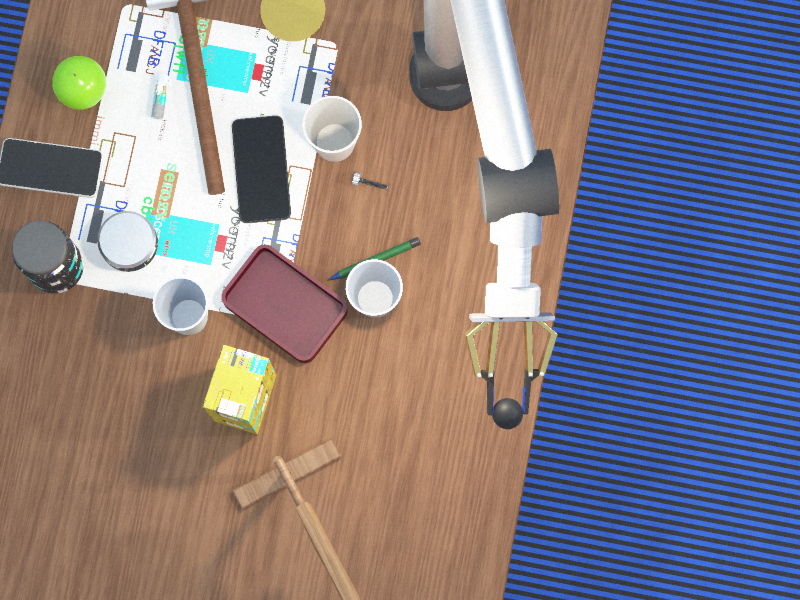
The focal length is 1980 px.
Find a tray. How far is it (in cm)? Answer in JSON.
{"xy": [284, 303], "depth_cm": 287.3}
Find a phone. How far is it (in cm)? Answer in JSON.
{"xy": [261, 169], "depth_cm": 290.4}
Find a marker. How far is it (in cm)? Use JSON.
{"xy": [380, 257], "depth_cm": 287.6}
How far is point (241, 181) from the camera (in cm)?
290.1
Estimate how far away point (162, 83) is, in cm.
291.8
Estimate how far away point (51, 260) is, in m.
2.746
